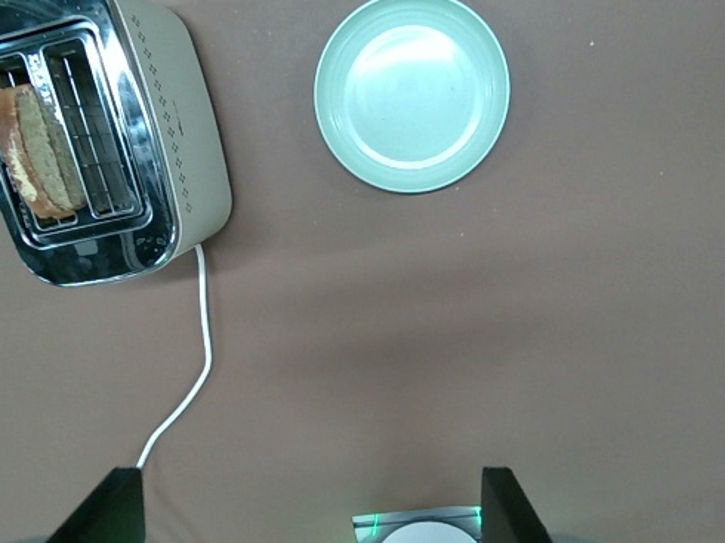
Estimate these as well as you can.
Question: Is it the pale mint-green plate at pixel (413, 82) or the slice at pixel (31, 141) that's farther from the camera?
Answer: the pale mint-green plate

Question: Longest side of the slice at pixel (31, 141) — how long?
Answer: 10.3 cm

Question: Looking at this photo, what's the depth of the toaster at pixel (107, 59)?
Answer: 44.3 cm

